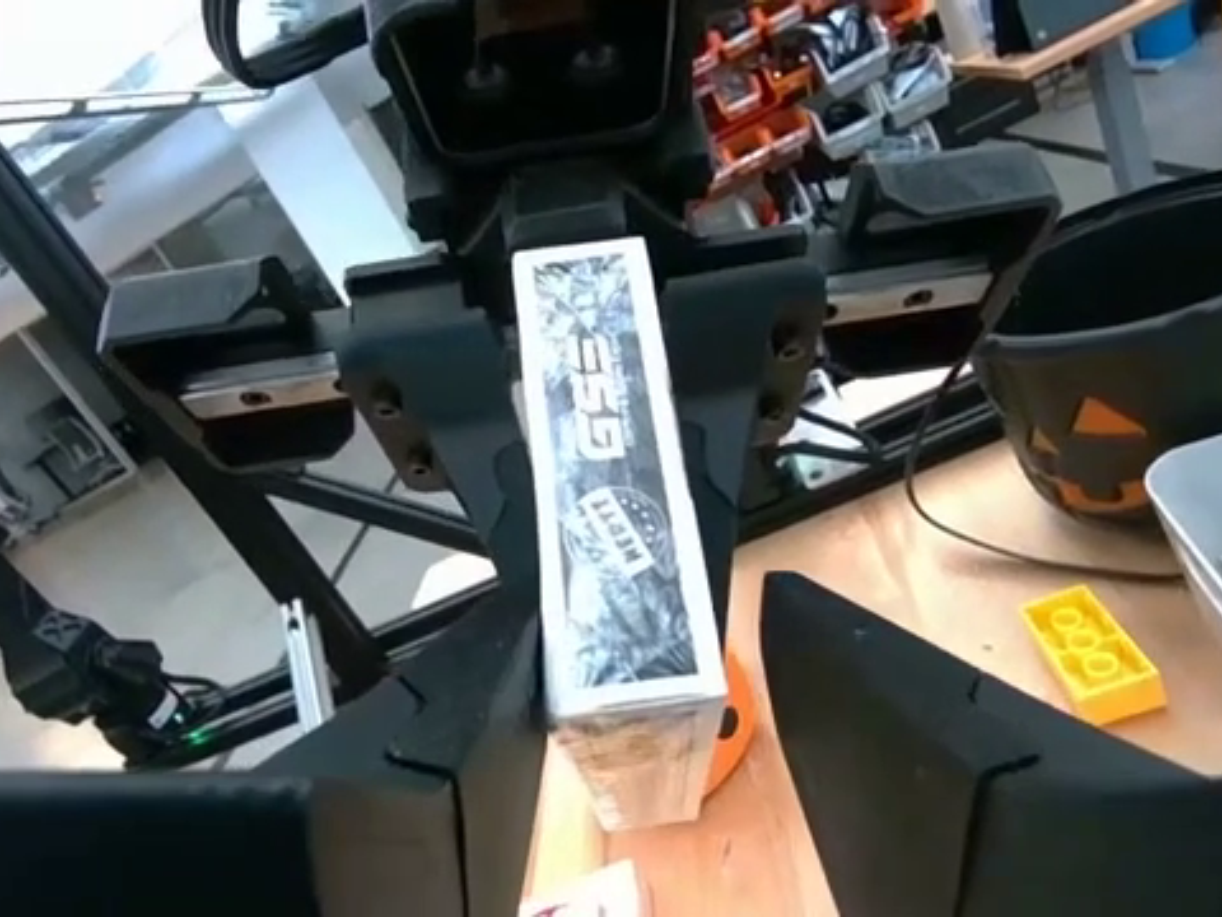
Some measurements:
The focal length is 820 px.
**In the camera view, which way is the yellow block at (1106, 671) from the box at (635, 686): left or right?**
right

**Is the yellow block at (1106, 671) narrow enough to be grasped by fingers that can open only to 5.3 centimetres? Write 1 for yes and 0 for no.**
1

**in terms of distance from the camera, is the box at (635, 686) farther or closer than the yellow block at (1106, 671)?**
closer

